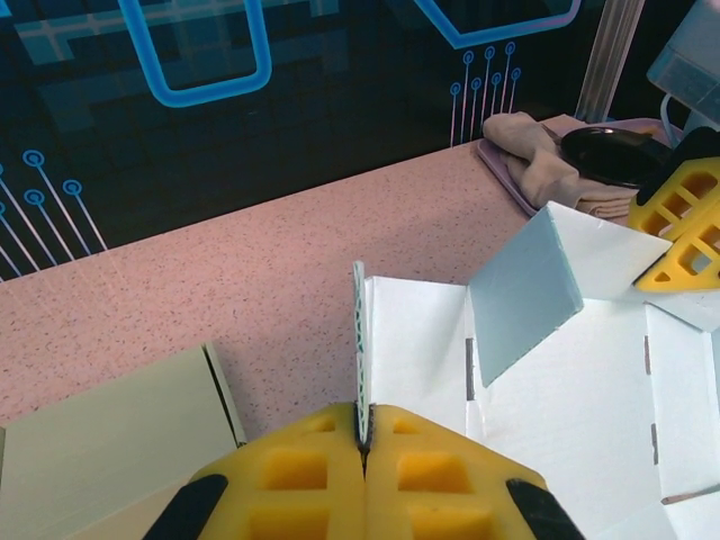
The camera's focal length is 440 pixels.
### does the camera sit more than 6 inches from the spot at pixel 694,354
yep

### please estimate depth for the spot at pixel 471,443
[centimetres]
7.2 centimetres from the camera.

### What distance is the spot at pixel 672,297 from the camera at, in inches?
8.3 inches.

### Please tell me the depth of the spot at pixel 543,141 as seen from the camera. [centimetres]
Looks like 58.3 centimetres.

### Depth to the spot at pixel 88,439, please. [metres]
0.292 metres.

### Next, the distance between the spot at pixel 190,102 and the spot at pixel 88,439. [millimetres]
About 348 millimetres apart.

